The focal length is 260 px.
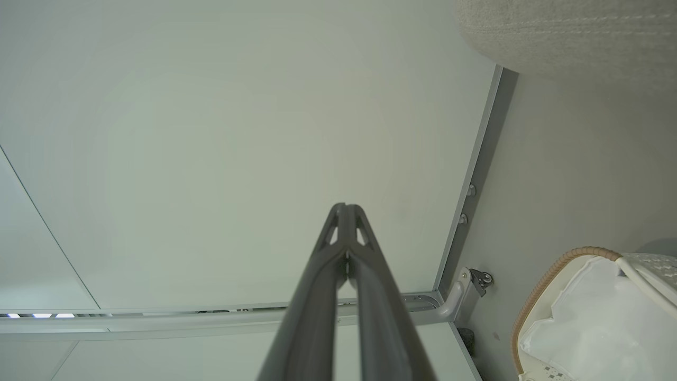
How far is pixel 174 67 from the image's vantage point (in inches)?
20.67

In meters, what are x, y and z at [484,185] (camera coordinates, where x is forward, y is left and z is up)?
(0.750, -0.425, 0.015)

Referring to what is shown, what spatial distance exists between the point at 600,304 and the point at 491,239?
357 millimetres

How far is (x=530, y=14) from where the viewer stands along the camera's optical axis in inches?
7.41

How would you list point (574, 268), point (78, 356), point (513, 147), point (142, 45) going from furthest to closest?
point (78, 356), point (513, 147), point (142, 45), point (574, 268)

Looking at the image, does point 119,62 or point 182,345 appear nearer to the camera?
point 119,62

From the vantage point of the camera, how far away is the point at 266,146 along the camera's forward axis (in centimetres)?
62.5

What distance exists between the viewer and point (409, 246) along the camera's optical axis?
822 millimetres

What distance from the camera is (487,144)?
0.73m

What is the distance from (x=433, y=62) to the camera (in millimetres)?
566

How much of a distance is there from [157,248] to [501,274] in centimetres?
96.1

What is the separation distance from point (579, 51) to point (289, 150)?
1.794 feet

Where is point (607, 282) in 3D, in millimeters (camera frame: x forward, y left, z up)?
(348, -382, -130)

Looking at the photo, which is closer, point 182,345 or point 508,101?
point 508,101

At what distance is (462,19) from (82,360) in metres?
1.20

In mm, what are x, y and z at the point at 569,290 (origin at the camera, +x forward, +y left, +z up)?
(380, -351, -152)

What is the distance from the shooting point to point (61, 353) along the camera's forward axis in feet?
2.34

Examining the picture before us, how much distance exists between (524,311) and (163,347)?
0.94 metres

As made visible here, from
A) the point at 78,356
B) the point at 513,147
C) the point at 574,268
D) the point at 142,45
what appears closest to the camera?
the point at 574,268

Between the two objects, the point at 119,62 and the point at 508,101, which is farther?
the point at 508,101

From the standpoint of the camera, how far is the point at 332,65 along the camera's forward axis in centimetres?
55.5

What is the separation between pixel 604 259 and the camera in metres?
0.31

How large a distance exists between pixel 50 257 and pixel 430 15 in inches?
46.31
